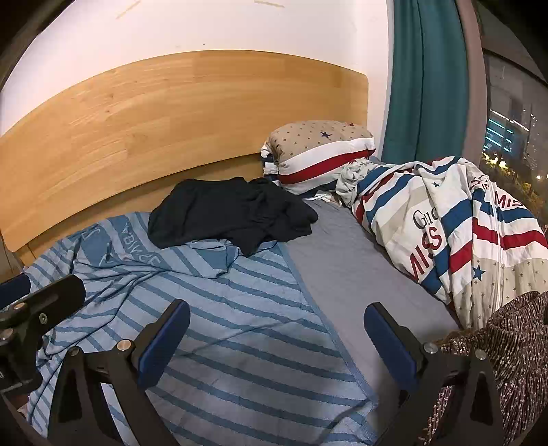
**Tell me the distance between the camera and the spot at column 174, row 175. Reply in plain English.**
It's 20.7 inches away.

**Give me the depth of the spot at column 322, row 209. Reply in plain English.**
Estimated at 22.7 inches.

**In this picture, how far from the camera is the spot at column 217, row 166? Reply in plain English.**
Looks like 23.3 inches.

**distance from the spot at column 229, row 186 to the spot at column 317, row 229? Reply in plain English.**
My estimate is 10.2 inches.

